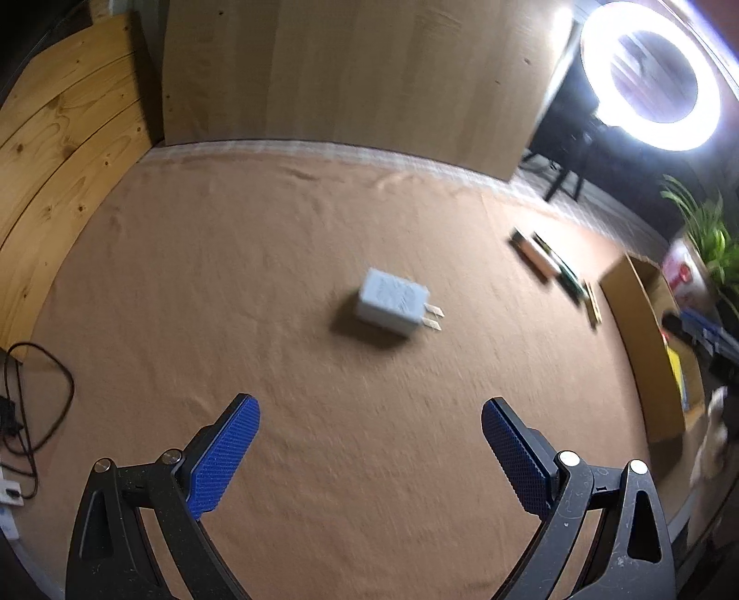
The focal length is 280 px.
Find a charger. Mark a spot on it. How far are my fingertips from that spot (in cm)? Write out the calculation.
Where the fingertips would meet: at (370, 388), depth ≈ 13.1 cm
Charger: at (392, 309), depth ≈ 19.1 cm
Forward = object depth - fingertip depth = 19.1 - 13.1 = 6.0 cm
Right of the fingertips ≈ 1.5 cm
Down from the fingertips ≈ -3.8 cm
Distance = √(forward² + right² + down²) = √(6.0² + 1.5² + (-3.8)²) = 7.3 cm
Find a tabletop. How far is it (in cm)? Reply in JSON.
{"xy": [230, 276], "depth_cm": 20.5}
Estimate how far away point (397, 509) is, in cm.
14.7
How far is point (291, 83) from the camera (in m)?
0.262
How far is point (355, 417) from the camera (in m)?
0.174
